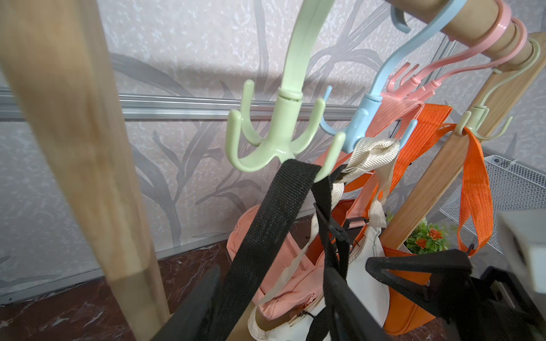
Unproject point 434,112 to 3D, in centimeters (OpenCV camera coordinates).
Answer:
(21.7, -7.2, 25.4)

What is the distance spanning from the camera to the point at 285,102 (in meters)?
0.111

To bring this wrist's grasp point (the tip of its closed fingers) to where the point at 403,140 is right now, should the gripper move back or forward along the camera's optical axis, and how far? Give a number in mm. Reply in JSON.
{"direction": "forward", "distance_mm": 66}

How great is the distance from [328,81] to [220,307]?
519 mm

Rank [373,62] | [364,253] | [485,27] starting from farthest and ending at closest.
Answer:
[373,62]
[364,253]
[485,27]

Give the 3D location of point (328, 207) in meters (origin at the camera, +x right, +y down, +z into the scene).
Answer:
(0.040, 0.025, 0.133)

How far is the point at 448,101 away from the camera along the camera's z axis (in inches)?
24.63

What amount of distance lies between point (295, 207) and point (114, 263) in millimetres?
89

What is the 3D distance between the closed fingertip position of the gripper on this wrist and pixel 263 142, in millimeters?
74

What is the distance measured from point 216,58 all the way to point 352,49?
0.341m

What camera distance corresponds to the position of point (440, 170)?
38.9cm

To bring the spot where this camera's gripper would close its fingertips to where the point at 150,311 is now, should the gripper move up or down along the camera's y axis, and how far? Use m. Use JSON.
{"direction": "down", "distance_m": 0.029}

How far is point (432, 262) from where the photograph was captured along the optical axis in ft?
0.552

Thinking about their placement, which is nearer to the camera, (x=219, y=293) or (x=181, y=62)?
(x=219, y=293)

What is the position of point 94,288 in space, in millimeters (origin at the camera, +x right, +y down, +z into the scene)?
(-399, 250, 431)

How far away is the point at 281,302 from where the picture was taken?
343 millimetres

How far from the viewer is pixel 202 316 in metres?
0.071

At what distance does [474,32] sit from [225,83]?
0.352m

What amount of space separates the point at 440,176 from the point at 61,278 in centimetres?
85.9

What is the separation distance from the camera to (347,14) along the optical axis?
1.390 feet

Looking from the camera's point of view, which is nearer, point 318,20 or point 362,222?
point 318,20

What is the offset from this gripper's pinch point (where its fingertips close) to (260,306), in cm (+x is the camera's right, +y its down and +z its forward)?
(-2.1, 18.9, 26.2)

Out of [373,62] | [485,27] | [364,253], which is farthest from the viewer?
[373,62]

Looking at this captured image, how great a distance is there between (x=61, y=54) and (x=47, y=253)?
0.582 metres

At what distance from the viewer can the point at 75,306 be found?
0.400 meters

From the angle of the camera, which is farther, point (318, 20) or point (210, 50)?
point (210, 50)

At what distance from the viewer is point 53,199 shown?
1.162 ft
